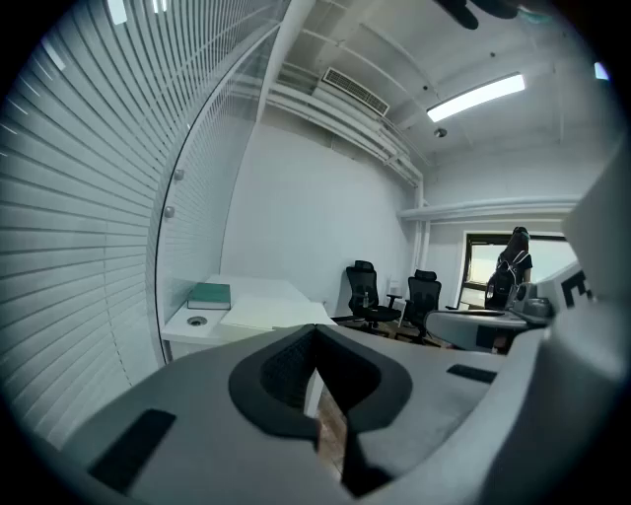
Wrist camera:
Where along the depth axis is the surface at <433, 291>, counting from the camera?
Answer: The depth is 187.0 cm.
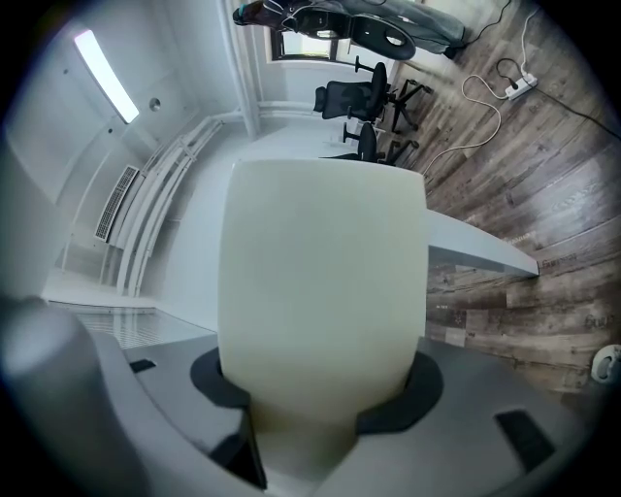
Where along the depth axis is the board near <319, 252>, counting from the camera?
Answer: The depth is 5.1 cm.
